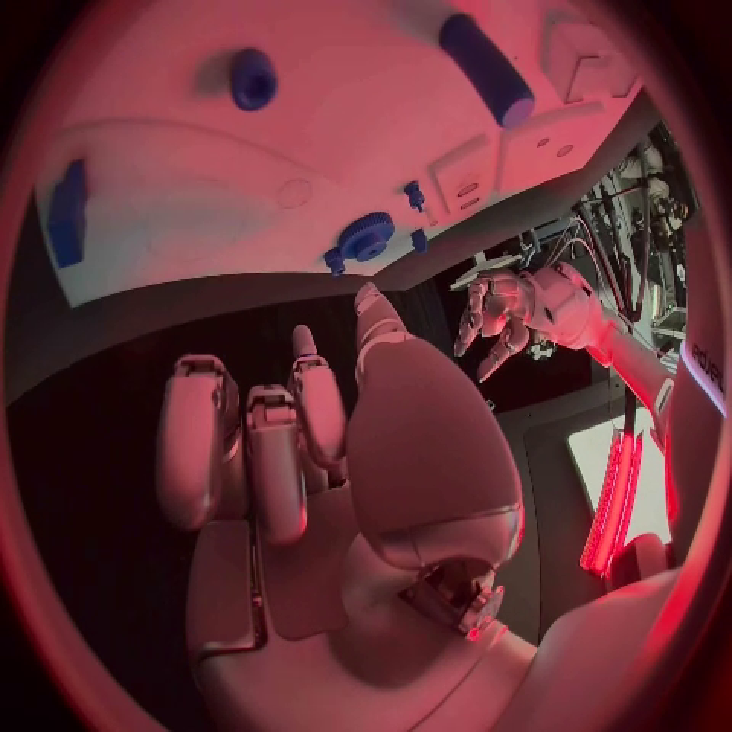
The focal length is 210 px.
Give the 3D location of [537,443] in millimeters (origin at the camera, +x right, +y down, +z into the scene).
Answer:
(2090, 726, 1821)

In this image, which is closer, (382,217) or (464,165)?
(464,165)

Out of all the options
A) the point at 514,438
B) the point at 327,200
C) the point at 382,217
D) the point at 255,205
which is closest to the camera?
the point at 255,205

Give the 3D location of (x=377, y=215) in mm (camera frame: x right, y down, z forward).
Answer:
(16, -114, 175)

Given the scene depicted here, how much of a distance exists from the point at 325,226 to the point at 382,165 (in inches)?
2.69

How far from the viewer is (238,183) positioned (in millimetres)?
82

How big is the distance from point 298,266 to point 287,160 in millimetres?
132

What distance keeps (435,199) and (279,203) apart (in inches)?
6.35

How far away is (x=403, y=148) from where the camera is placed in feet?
0.35

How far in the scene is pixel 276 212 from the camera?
12.1 centimetres

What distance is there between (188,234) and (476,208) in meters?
0.30

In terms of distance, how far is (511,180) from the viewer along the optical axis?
15.9cm

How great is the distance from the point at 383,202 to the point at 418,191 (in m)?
0.03

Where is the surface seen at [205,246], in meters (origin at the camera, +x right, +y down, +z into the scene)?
(-0.107, -0.066, 0.109)

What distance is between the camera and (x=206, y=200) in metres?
0.08

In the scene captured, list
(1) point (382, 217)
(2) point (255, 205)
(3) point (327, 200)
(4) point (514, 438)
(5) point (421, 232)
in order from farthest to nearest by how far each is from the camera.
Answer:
(4) point (514, 438), (5) point (421, 232), (1) point (382, 217), (3) point (327, 200), (2) point (255, 205)

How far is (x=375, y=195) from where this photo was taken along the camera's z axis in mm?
151

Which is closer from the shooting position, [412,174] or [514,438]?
[412,174]

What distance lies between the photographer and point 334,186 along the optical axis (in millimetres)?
123

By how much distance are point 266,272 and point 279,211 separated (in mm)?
82

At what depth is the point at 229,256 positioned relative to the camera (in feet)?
0.45

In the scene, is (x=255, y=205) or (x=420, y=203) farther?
(x=420, y=203)

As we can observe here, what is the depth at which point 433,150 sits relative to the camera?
11.4 cm
